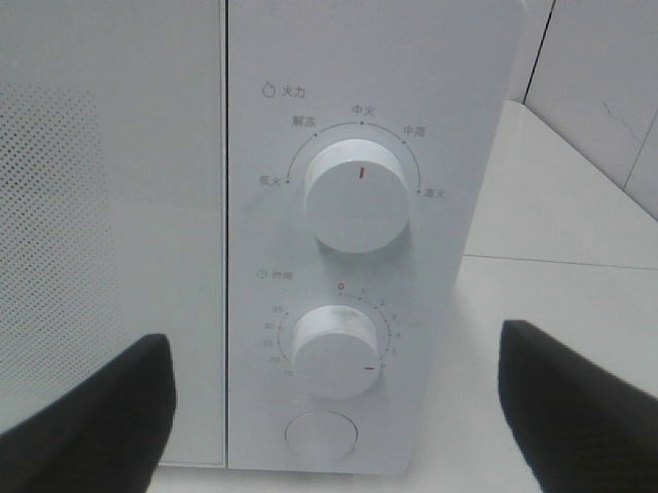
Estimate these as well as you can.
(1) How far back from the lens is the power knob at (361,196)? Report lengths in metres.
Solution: It's roughly 0.173 metres from the lens.
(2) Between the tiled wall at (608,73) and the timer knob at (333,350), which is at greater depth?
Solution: The tiled wall, it's more distant.
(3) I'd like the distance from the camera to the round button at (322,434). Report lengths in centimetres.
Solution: Estimated at 25.5 centimetres.
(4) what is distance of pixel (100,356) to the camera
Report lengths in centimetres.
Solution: I'd say 22.8 centimetres.
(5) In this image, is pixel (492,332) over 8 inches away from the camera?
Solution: yes
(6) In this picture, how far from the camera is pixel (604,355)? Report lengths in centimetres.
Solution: It's about 40.4 centimetres away.
